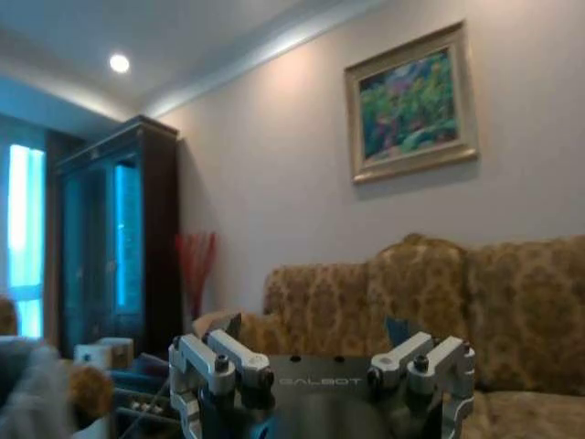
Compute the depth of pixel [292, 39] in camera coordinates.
It's 247.0 cm away.
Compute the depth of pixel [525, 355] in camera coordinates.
It's 130.1 cm away.
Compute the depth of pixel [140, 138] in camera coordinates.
It's 271.4 cm away.
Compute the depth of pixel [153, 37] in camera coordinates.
It's 261.0 cm away.
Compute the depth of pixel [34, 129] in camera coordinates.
It's 357.0 cm away.
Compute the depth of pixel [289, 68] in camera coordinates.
It's 247.3 cm away.
